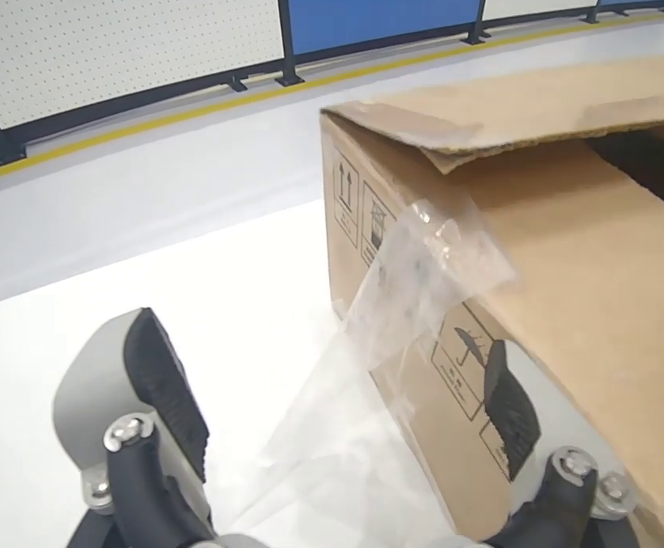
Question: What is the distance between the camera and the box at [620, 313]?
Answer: approx. 5 in

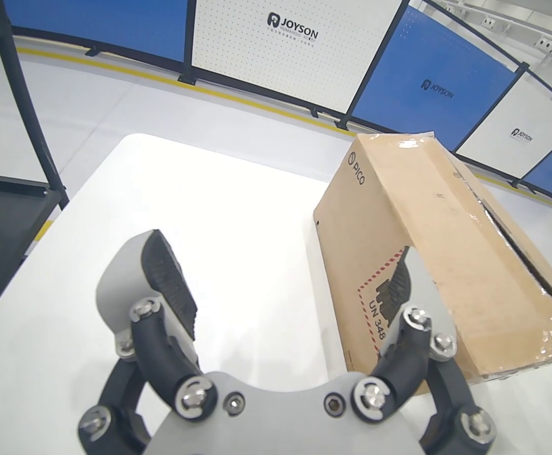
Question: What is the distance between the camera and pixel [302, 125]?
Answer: approx. 86 in

